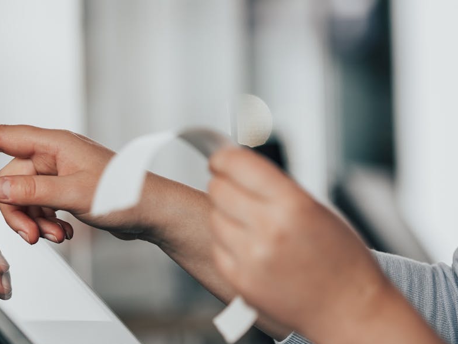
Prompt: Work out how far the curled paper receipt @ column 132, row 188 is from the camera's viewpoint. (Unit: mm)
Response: Roughly 690 mm.

